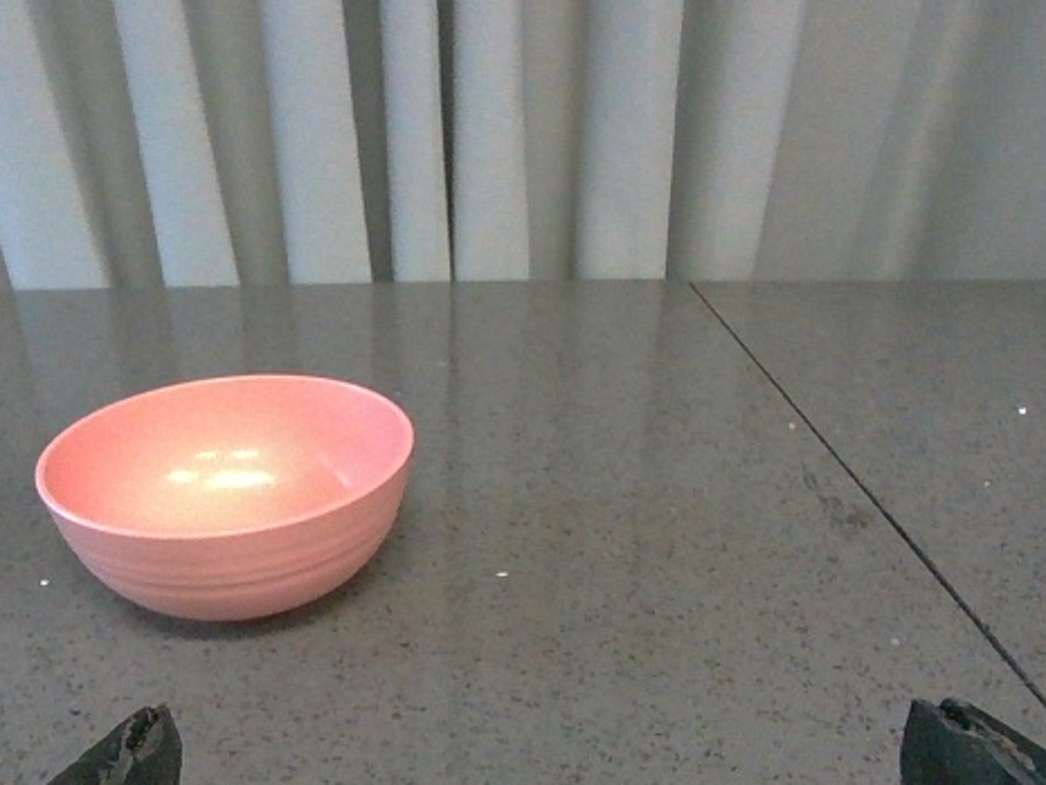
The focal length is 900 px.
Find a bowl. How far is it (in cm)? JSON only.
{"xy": [223, 500], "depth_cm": 37.6}
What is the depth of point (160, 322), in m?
0.621
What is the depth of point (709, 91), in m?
0.646
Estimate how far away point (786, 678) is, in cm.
28.9
